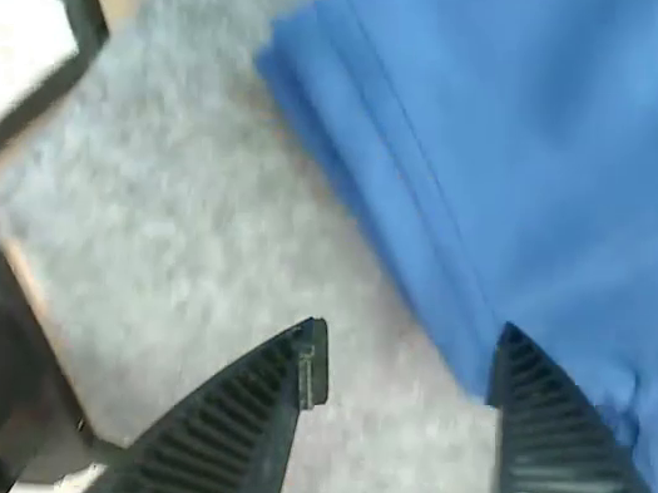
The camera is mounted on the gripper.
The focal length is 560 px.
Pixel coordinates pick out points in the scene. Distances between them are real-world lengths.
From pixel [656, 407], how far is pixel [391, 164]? 3.8 in
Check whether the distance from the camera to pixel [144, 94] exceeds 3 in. yes
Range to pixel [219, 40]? 4.8 in
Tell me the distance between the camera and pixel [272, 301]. 6.4 in
